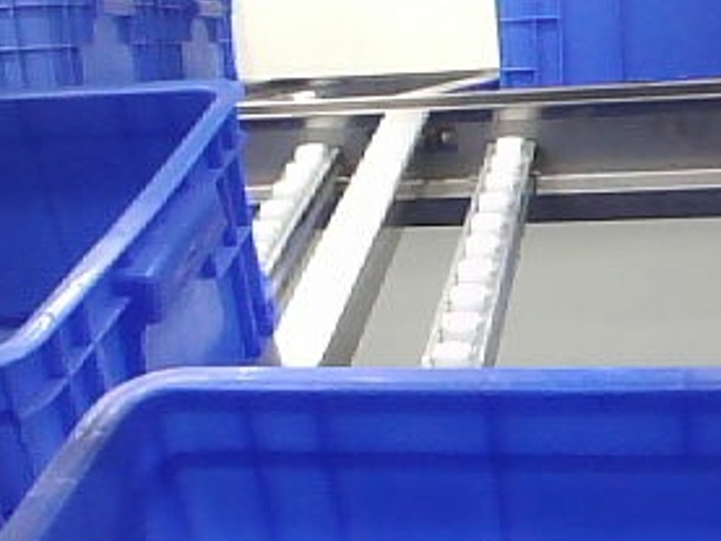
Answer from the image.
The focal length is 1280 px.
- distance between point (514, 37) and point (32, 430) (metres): 1.07
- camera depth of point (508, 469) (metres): 0.47
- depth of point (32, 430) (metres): 0.54
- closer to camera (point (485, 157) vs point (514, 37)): point (485, 157)
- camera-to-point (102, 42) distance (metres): 1.69
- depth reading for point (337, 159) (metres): 1.13
